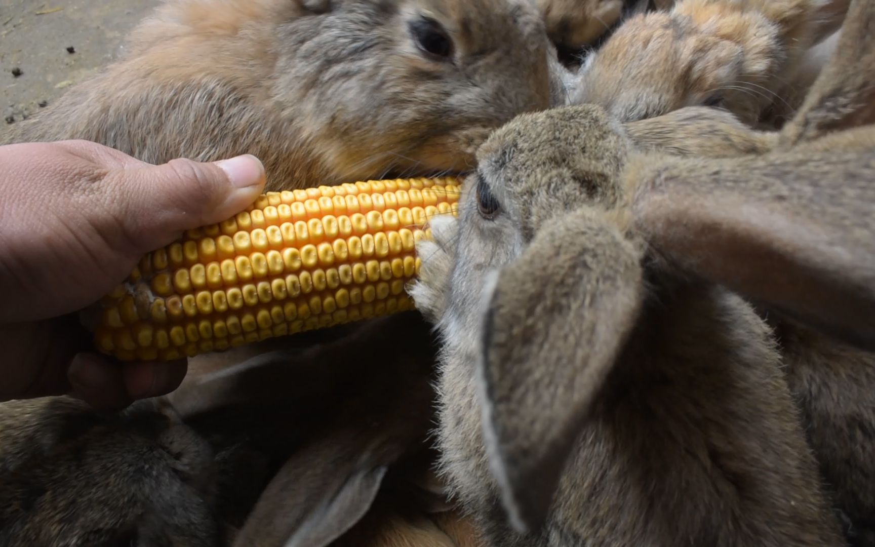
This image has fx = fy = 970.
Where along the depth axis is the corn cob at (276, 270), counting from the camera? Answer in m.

0.370 meters

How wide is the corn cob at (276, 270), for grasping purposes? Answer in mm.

51 millimeters

